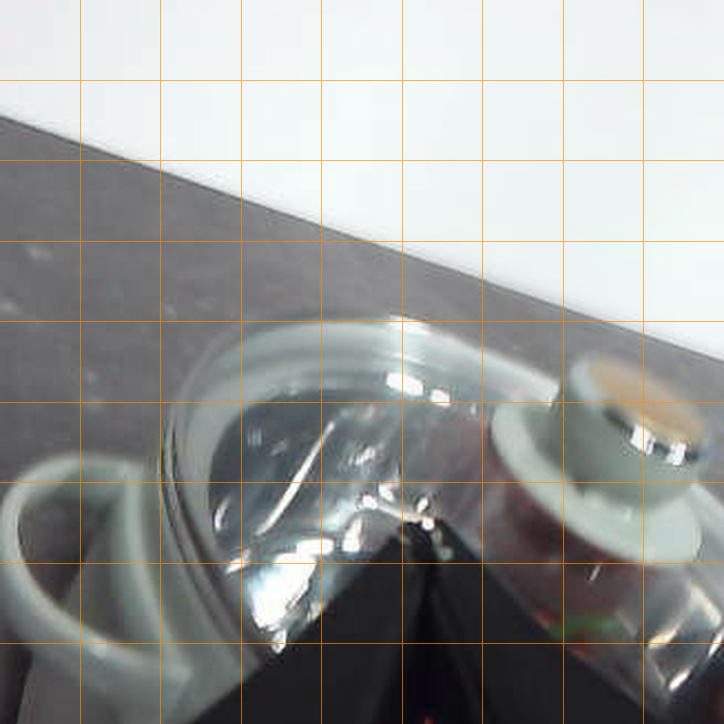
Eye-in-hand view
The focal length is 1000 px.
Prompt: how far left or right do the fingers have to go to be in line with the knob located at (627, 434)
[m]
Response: 0.054 m to the right

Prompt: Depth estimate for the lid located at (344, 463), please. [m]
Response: ~0.367 m

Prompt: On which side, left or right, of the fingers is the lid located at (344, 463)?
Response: Left

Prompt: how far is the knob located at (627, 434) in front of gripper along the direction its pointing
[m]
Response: ~0.127 m

